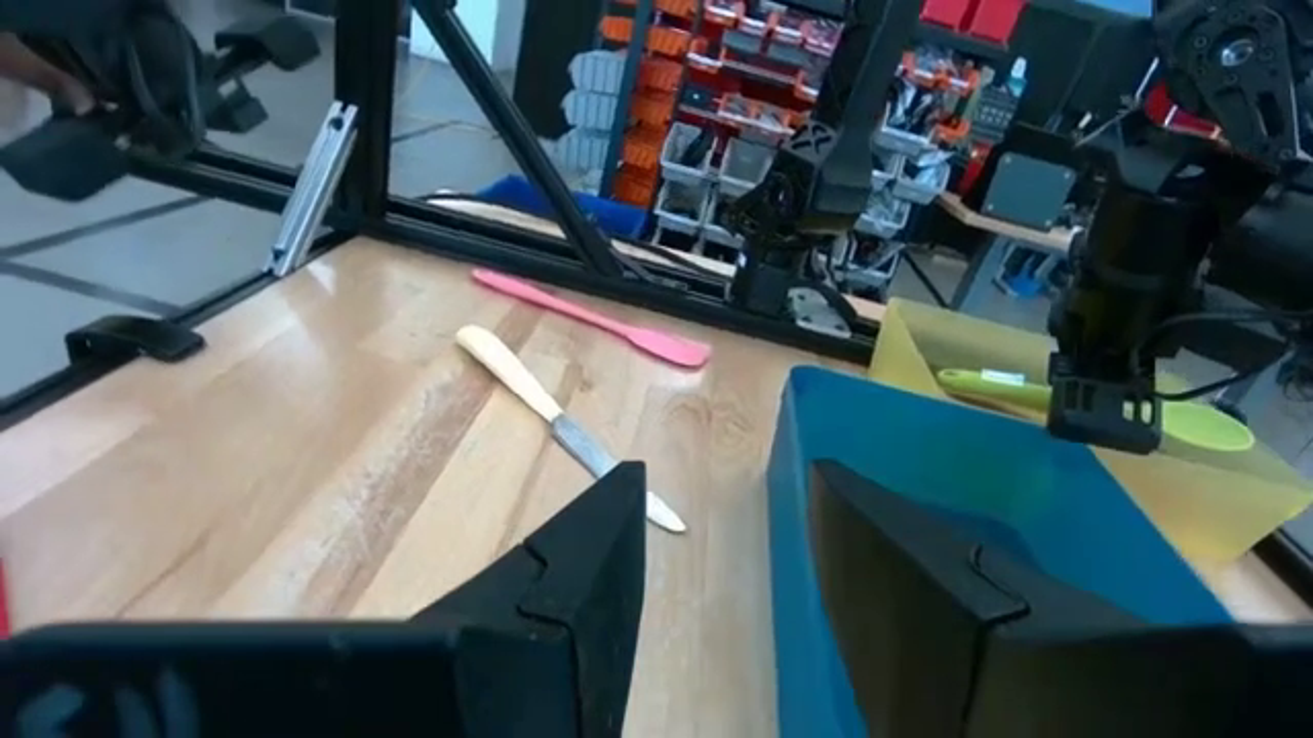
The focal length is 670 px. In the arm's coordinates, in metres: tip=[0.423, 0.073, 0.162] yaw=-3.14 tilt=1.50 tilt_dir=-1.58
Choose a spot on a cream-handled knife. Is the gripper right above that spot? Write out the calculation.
Cream-handled knife: pixel (476, 339)
Going straight down, the gripper lands: below the image
Gap right in the image: about -0.109 m
Gap up in the image: about 0.323 m
Image right, in the arm's axes = (cos(yaw), sin(yaw)) = (cos(-3.14), sin(-3.14)) = (-1.000, -0.002)
Image up, in the arm's axes = (-sin(yaw), cos(yaw)) = (0.002, -1.000)
Move = gap right * image right + gap up * image up = -0.109 * (-1.000, -0.002) + 0.323 * (0.002, -1.000) = (0.110, -0.323) m
New position = tip + move = (0.423, 0.073) + (0.110, -0.323) = (0.533, -0.250) m
Distance to move = sqrt(0.110^2 + (-0.323)^2) = 0.341 m
Lined up (within 0.02 m)? 0.341 >= 0.02, so no
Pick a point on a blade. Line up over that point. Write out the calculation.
Blade: pixel (571, 437)
Going straight down, the gripper lands: below the image
Gap right in the image: about -0.034 m
Gap up in the image: about 0.243 m
Image right, in the arm's axes = (cos(yaw), sin(yaw)) = (cos(-3.14), sin(-3.14)) = (-1.000, -0.002)
Image up, in the arm's axes = (-sin(yaw), cos(yaw)) = (0.002, -1.000)
Move = gap right * image right + gap up * image up = -0.034 * (-1.000, -0.002) + 0.243 * (0.002, -1.000) = (0.034, -0.243) m
New position = tip + move = (0.423, 0.073) + (0.034, -0.243) = (0.457, -0.170) m
Distance to move = sqrt(0.034^2 + (-0.243)^2) = 0.245 m
Lined up to begin with (within 0.02 m)? 0.245 >= 0.02, so no
